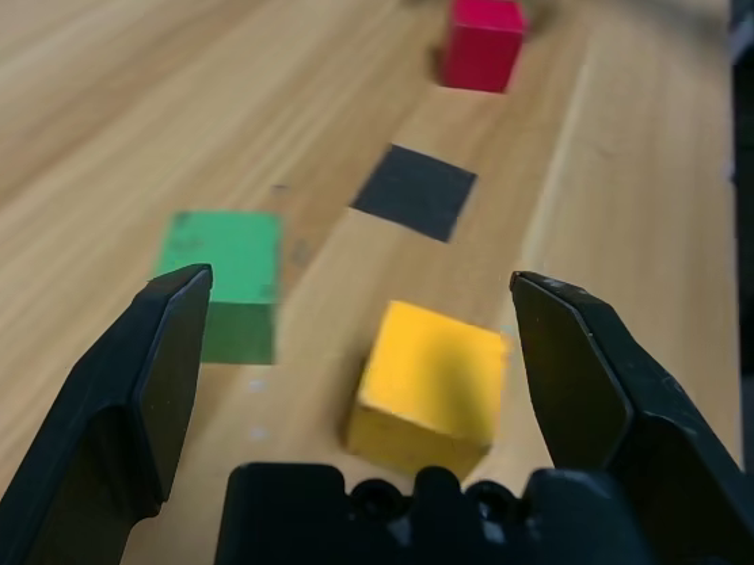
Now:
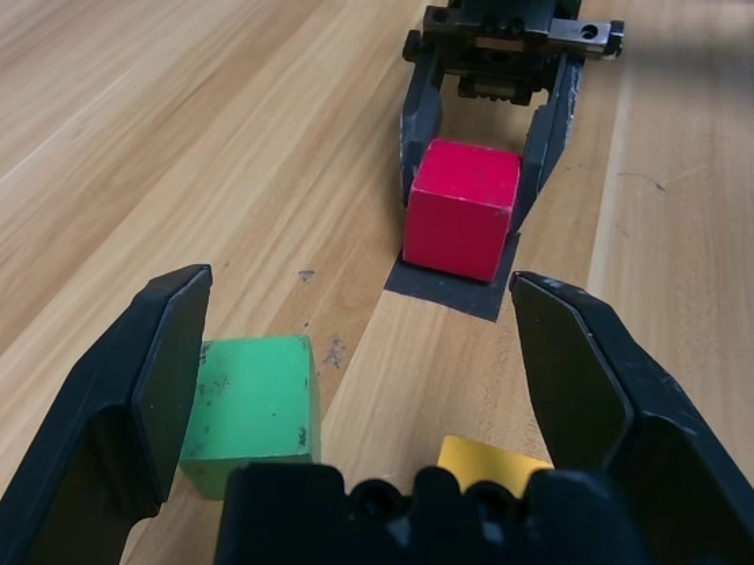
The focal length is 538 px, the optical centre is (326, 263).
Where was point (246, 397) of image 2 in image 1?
[217, 259]
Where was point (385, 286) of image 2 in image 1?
[351, 205]
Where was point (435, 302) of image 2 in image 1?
[395, 222]
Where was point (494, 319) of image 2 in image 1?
[447, 240]
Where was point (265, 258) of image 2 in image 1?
[243, 170]
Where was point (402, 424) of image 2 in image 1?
[352, 317]
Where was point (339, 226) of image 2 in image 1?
[315, 152]
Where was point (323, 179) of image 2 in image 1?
[305, 111]
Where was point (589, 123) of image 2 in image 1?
[552, 96]
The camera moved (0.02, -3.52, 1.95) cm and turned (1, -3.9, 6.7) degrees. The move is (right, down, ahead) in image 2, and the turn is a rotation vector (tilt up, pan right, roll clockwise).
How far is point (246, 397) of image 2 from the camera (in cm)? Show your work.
In image 1: (217, 259)
Lens distortion: small
With the camera's turn undone = (217, 259) rotated by (-1, 3.9, -6.7) degrees = (255, 279)
Parallax in y = 279 - 397 = -118 px
Pixels from centre = 279 - 263 = 16 px
Depth = (focal length · move down - pixels from centre · move ahead) / parallax = (538 · (-3.52) - 16 · 1.95) / (-118) = (-1893.76 - 31.2) / (-118) = -1924.96 / (-118) = 16.3 cm
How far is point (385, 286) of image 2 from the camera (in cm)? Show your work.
In image 1: (351, 205)
Lens distortion: small
With the camera's turn undone = (351, 205) rotated by (-1, 3.9, -6.7) degrees = (381, 210)
Parallax in y = 210 - 286 = -76 px
Pixels from centre = 210 - 263 = -53 px
Depth = (focal length · move down - pixels from centre · move ahead) / parallax = (538 · (-3.52) - (-53) · 1.95) / (-76) = (-1893.76 - (-103.35)) / (-76) = -1790.41 / (-76) = 23.6 cm
